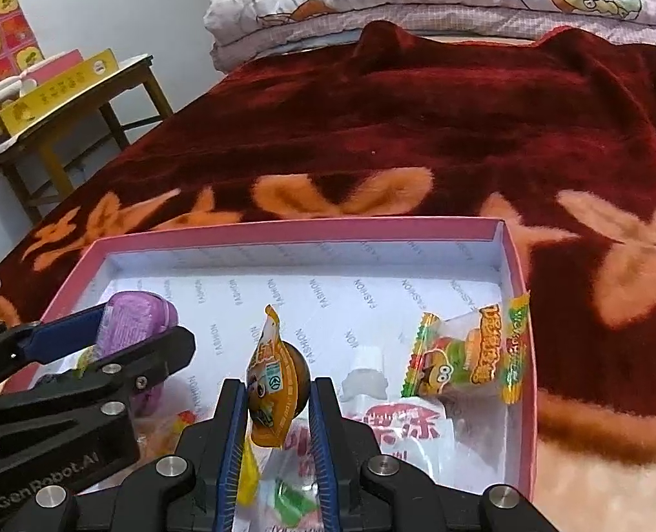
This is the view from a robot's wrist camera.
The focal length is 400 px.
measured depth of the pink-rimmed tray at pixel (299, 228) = 22 cm.
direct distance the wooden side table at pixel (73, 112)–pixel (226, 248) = 108 cm.
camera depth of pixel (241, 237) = 24 cm.
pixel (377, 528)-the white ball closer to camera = Can't see any white ball.
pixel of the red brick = Not in the image.
